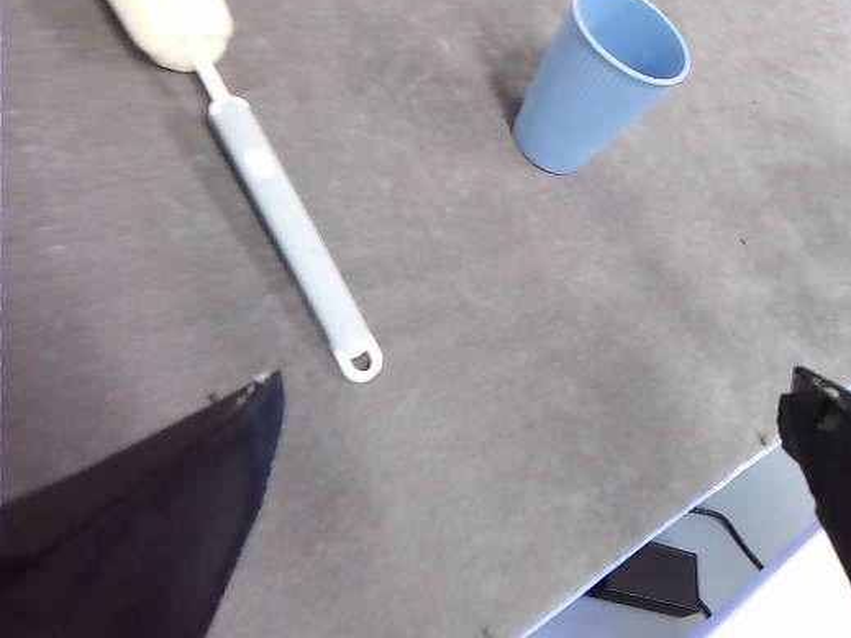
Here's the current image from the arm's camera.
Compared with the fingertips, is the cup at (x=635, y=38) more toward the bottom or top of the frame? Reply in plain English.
The cup at (x=635, y=38) is closer to the top edge than the fingertips.

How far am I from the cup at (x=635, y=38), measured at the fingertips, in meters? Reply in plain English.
From the fingertips, the distance to the cup at (x=635, y=38) comes to 0.401 meters.

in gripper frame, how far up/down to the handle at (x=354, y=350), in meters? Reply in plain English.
For the arm to point straight at the handle at (x=354, y=350), its up/down shift in the gripper frame is 0.099 meters down.

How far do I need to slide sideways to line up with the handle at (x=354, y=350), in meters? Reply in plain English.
I need to move sideways to line up with the handle at (x=354, y=350), and the move is 0.086 meters left.

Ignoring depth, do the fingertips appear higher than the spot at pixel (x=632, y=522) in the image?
Yes.

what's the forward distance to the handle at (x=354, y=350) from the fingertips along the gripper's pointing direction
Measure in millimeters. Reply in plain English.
The axial distance from the jaws to the handle at (x=354, y=350) is 199 millimeters.

